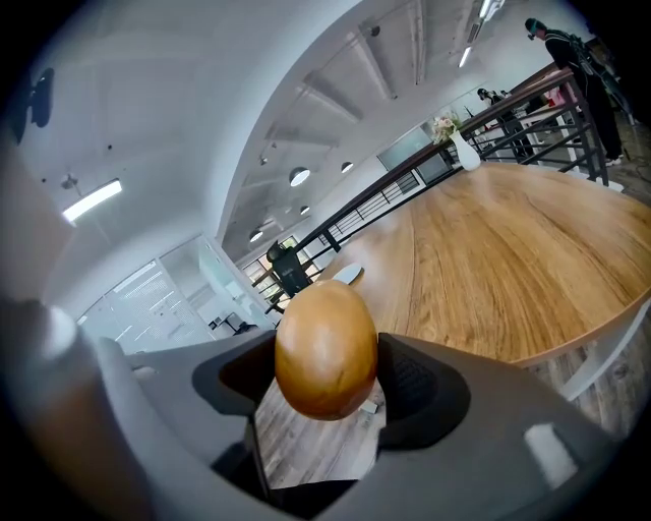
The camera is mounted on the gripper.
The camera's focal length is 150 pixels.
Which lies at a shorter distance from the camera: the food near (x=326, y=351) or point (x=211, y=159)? The food near (x=326, y=351).
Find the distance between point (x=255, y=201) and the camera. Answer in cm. 552.4 centimeters.
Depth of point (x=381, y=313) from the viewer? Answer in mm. 283 millimeters.
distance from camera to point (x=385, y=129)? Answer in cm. 453.8 centimeters.
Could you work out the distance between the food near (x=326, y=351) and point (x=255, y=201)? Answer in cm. 652.9 centimeters.
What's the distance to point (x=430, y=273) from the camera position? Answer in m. 0.276 meters.
